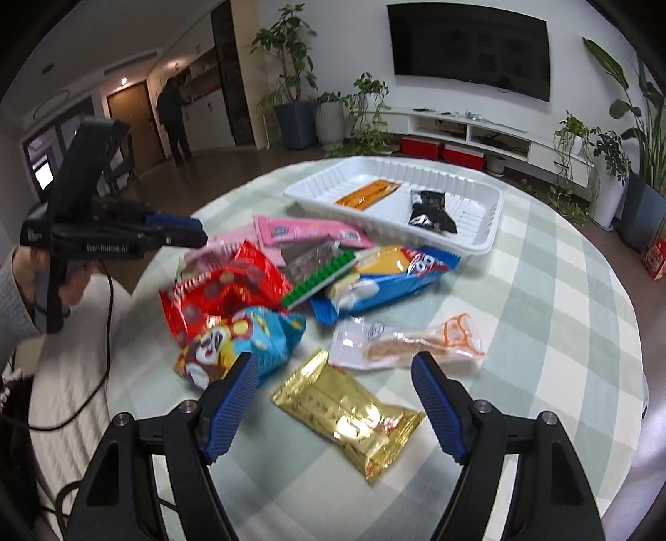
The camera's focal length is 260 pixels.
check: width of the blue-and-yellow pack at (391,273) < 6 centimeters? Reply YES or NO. YES
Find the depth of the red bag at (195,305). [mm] 190 millimeters
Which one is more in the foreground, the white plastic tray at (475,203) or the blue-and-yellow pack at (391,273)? the blue-and-yellow pack
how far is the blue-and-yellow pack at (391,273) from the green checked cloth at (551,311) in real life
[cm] 16.8 centimeters
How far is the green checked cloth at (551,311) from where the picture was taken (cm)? 17.8 centimeters
